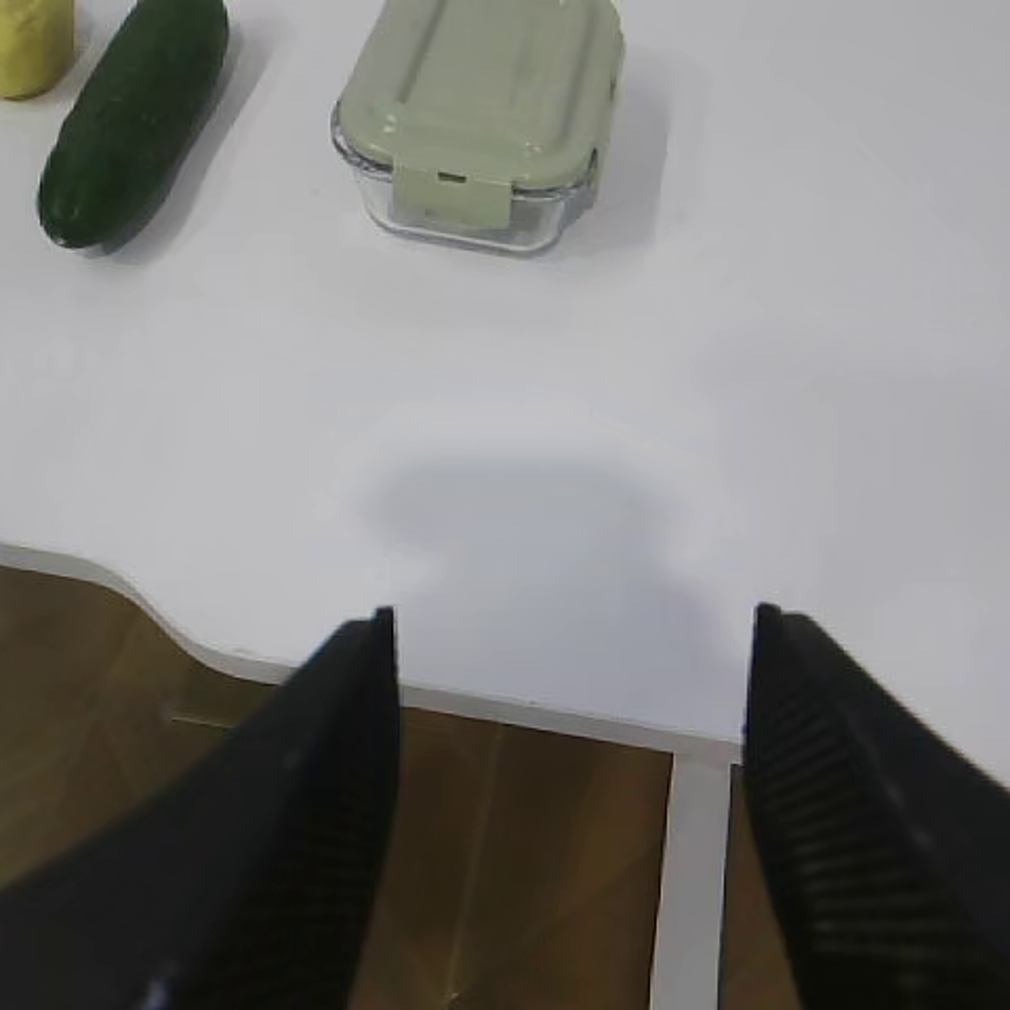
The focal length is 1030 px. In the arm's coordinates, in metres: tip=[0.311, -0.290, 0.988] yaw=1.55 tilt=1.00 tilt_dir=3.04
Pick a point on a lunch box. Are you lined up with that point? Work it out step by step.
Lunch box: at (482, 116)
Going straight down, the gripper lands at: (467, 944)
Offset right in the image: about -0.009 m
Offset up in the image: about 0.291 m
Image right, in the arm's axes = (cos(yaw), sin(yaw)) = (cos(1.55), sin(1.55)) = (0.021, 1.000)
Image up, in the arm's axes = (-sin(yaw), cos(yaw)) = (-1.000, 0.021)
Move = offset right * image right + offset up * image up = -0.009 * (0.021, 1.000) + 0.291 * (-1.000, 0.021) = (-0.291, -0.003) m
New position = tip + move = (0.311, -0.290) + (-0.291, -0.003) = (0.020, -0.293) m
Distance to move = sqrt((-0.291)^2 + (-0.003)^2) = 0.291 m
Lined up (within 0.02 m)? 0.291 >= 0.02, so no
